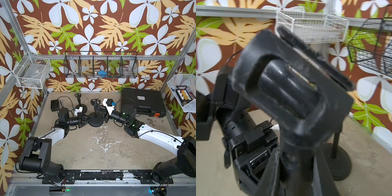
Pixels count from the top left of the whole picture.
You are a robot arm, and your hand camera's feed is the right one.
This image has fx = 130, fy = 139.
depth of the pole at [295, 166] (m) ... 0.07
